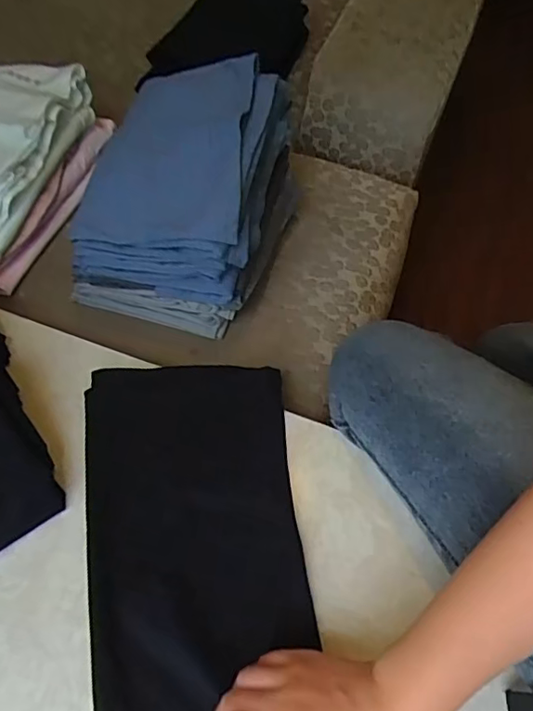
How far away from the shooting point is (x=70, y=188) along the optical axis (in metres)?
0.733

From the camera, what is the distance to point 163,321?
2.066ft

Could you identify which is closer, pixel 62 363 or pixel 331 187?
pixel 62 363

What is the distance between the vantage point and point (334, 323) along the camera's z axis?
2.121 ft

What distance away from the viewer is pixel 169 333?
24.75 inches

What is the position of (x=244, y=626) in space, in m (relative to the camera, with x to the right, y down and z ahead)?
(-0.017, 0.212, 0.432)

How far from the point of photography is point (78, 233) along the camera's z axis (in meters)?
0.561

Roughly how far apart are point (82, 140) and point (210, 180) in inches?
12.33

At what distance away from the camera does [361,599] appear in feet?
1.448

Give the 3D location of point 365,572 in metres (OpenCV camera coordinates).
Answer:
(0.081, 0.177, 0.451)

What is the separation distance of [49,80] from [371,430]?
593 millimetres

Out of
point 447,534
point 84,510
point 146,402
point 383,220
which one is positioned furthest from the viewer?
point 383,220

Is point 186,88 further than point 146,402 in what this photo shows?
Yes

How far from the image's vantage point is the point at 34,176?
66.8 centimetres

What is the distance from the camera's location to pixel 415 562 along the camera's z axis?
453mm

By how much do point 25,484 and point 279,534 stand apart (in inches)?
8.50

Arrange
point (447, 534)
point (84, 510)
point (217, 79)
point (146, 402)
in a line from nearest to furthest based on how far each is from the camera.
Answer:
point (447, 534) < point (84, 510) < point (146, 402) < point (217, 79)

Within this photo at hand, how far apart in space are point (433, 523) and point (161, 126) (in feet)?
1.615

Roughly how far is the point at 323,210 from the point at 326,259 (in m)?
0.096

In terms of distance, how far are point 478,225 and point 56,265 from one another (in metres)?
1.255

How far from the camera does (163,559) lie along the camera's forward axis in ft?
1.498

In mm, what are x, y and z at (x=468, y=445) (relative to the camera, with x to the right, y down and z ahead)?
(148, 66, 405)

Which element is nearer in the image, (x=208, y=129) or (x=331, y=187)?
(x=208, y=129)
